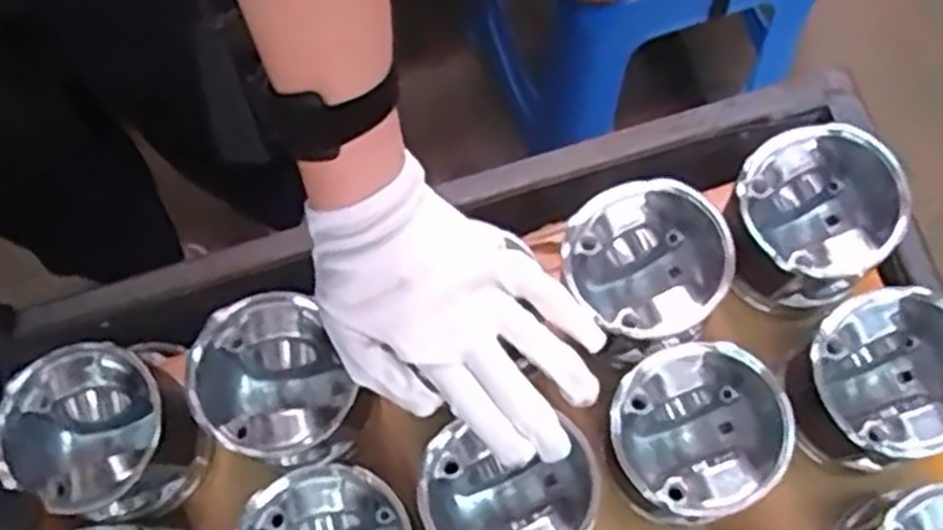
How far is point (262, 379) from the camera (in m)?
0.479
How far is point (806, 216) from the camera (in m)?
0.491
